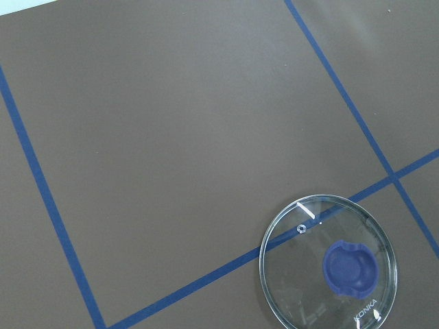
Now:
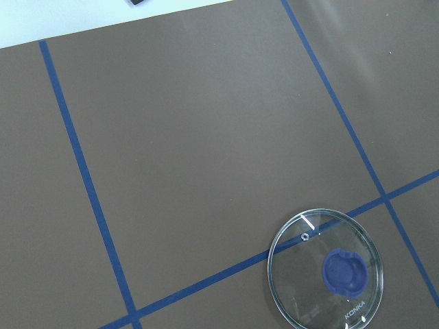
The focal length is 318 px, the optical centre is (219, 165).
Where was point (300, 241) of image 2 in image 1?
[296, 234]
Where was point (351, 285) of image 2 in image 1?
[359, 283]
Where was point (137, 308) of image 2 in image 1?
[107, 325]
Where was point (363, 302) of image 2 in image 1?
[374, 300]
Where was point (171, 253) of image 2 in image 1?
[144, 259]
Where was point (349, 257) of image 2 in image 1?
[354, 249]
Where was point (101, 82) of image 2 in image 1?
[52, 65]
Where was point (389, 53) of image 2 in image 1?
[388, 11]
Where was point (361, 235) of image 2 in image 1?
[368, 222]
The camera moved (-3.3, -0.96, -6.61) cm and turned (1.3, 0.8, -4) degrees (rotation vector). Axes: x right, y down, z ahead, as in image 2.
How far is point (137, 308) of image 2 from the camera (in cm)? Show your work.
In image 1: (107, 325)
Lens distortion: small
Corrected for the turn = (107, 325) rotated by (-1.3, -0.8, 4) degrees = (89, 326)
Shift in x = 89 - 137 = -48 px
Pixels from centre = 89 - 219 = -130 px
Depth = (focal length * move right - pixels from centre * move ahead) / shift = (318 * (-3.3) - (-130) * (-6.61)) / (-48) = (-1049.4 - 859.3) / (-48) = -1908.7 / (-48) = 39.8 cm
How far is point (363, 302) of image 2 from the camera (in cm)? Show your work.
In image 1: (374, 300)
Lens distortion: small
Corrected for the turn = (374, 300) rotated by (-1.3, -0.8, 4) degrees = (360, 318)
Shift in y = 318 - 302 = 16 px
Pixels from centre = 318 - 165 = 153 px
Depth = (focal length * move down - pixels from centre * move ahead) / shift = (318 * (-0.96) - 153 * (-6.61)) / 16 = (-305.28 - (-1011.33)) / 16 = 706.05 / 16 = 44.1 cm
